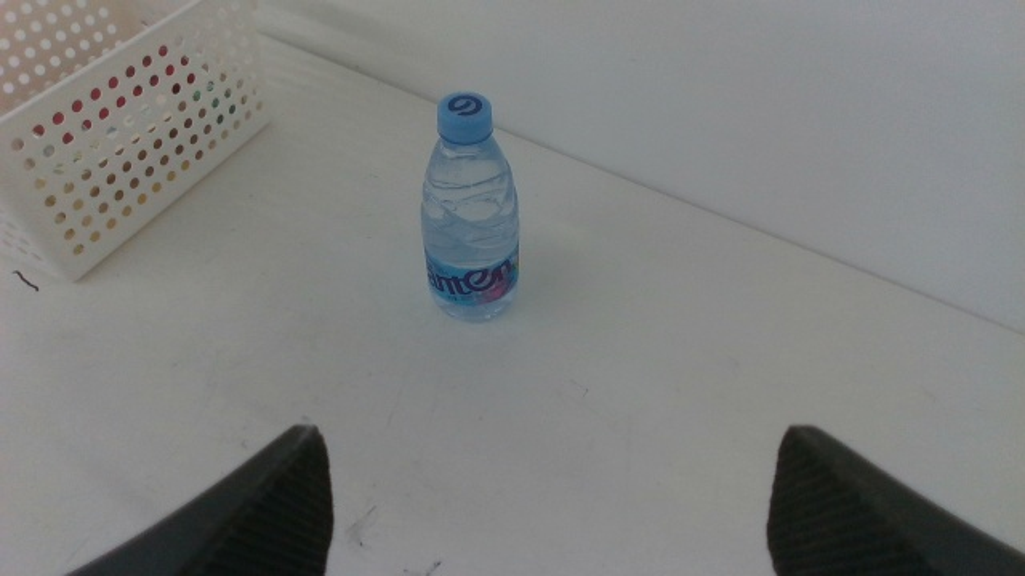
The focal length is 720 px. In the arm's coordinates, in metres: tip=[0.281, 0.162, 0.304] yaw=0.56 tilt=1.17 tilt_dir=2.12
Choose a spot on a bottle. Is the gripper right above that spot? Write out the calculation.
Bottle: at (471, 220)
Where the gripper would land: below the image
Gap right in the image ≈ -0.029 m
Gap up in the image ≈ 0.289 m
Image right, in the arm's axes = (cos(yaw), sin(yaw)) = (cos(0.56), sin(0.56)) = (0.847, 0.531)
Image up, in the arm's axes = (-sin(yaw), cos(yaw)) = (-0.531, 0.847)
Move = gap right * image right + gap up * image up = -0.029 * (0.847, 0.531) + 0.289 * (-0.531, 0.847) = (-0.178, 0.229) m
Target = tip + move = (0.281, 0.162) + (-0.178, 0.229) = (0.103, 0.391) m
Length of the move = sqrt((-0.178)^2 + 0.229^2) = 0.290 m
Lined up (within 0.02 m)? 0.290 >= 0.02, so no
